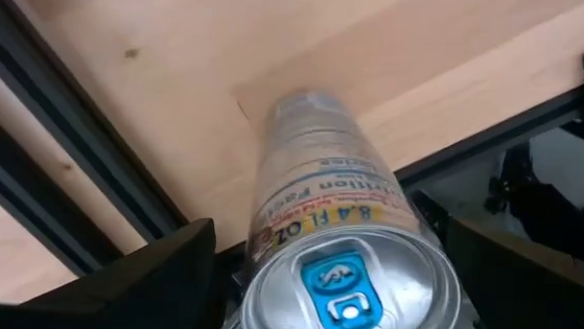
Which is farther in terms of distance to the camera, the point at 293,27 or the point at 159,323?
the point at 293,27

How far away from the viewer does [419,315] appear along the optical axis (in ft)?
0.271

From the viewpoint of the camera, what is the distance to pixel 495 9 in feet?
0.577

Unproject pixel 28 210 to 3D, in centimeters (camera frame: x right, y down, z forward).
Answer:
(-16.1, 2.8, 20.7)

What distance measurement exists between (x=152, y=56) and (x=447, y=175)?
0.192m

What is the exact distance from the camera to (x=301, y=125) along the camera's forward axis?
0.134 m

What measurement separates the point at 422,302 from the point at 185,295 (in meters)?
0.059

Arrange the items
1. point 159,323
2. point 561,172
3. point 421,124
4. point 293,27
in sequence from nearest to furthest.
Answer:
1. point 159,323
2. point 293,27
3. point 421,124
4. point 561,172

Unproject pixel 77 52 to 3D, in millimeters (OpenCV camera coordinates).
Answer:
(-115, -60, 184)

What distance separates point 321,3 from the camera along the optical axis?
17.4 cm

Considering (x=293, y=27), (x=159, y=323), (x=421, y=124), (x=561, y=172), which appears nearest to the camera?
(x=159, y=323)

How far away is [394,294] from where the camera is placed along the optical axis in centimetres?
8.1

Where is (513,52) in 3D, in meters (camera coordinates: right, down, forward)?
(0.123, -0.062, 0.185)

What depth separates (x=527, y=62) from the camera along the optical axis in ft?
0.615

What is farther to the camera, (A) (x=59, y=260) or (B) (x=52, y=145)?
(A) (x=59, y=260)

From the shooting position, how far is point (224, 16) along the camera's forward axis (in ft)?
0.580

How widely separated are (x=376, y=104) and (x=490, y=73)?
0.217ft

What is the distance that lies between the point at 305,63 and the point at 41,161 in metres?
0.167

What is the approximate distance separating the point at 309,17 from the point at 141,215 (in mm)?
155

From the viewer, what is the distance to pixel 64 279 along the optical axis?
0.236 m

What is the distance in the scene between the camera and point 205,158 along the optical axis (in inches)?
8.35

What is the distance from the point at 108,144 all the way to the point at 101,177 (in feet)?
0.063
